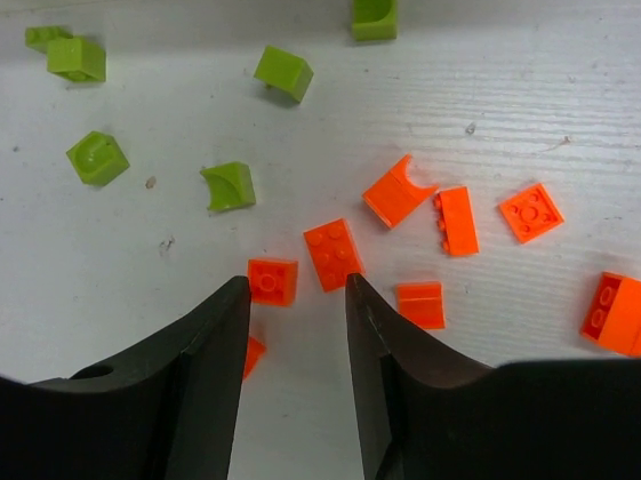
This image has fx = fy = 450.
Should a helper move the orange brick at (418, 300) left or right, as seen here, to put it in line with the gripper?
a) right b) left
b
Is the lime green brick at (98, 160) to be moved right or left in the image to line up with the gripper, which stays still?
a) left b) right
b
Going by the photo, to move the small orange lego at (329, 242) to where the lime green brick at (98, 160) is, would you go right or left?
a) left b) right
a
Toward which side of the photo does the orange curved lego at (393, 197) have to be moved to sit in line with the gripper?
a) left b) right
a
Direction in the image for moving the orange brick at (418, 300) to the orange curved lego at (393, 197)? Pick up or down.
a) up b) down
a
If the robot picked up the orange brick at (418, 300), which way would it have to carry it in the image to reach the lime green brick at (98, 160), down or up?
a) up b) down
a
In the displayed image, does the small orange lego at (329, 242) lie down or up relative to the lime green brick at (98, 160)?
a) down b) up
a
